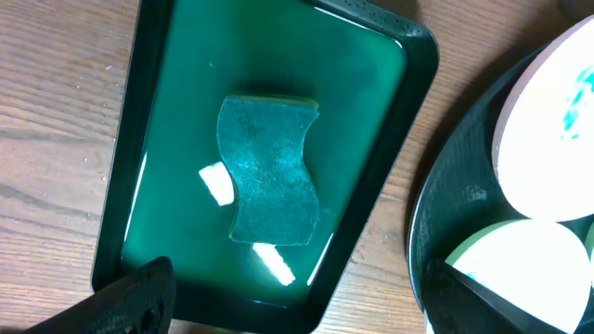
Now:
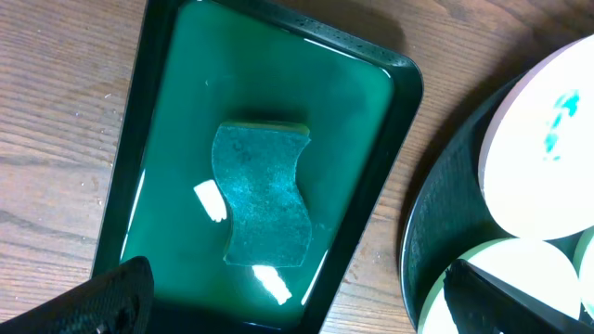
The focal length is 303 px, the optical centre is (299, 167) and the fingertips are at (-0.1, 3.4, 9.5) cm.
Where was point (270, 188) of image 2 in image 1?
[276, 164]
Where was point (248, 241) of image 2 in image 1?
[254, 219]
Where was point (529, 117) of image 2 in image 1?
[548, 92]
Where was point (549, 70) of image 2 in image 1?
[573, 41]
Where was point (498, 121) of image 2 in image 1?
[515, 97]
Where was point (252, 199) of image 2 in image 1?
[258, 175]
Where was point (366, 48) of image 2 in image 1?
[379, 16]
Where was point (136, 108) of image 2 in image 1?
[138, 81]
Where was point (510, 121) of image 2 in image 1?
[528, 96]
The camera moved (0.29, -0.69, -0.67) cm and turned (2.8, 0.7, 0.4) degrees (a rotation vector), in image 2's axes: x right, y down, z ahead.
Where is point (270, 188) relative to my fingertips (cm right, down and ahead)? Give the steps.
Match in image 1: (276, 164)
Lens distortion: small
Corrected for the turn = (276, 164) rotated by (-2.8, -0.7, -0.4) degrees = (272, 179)
Disparity in y = 179 - 188 = -9 px, too small to triangulate
Depth by eye ≈ 23.1 cm
Right of the camera = (x - centre x) × depth / focal length = (270 - 299) × 23.1 / 303 = -2.2 cm
Down from the camera = (y - centre y) × depth / focal length = (188 - 167) × 23.1 / 303 = 1.6 cm
From the fingertips = (right, down, depth) - fingertips = (-2.2, 1.6, 23.1) - (-0.1, 3.4, 9.5) = (-2.1, -1.8, 13.6) cm
Would the fingertips close on that exact spot? no
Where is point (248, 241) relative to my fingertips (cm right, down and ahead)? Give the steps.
Match in image 1: (254, 219)
Lens distortion: small
Corrected for the turn = (254, 219) rotated by (-2.8, -0.7, -0.4) degrees = (250, 235)
Disparity in y = 235 - 241 = -6 px, too small to triangulate
Depth by eye ≈ 24.2 cm
Right of the camera = (x - centre x) × depth / focal length = (248 - 299) × 24.2 / 303 = -4.1 cm
Down from the camera = (y - centre y) × depth / focal length = (241 - 167) × 24.2 / 303 = 5.9 cm
From the fingertips = (right, down, depth) - fingertips = (-4.1, 5.9, 24.2) - (-0.1, 3.4, 9.5) = (-4.0, 2.5, 14.7) cm
Would the fingertips close on that exact spot? no
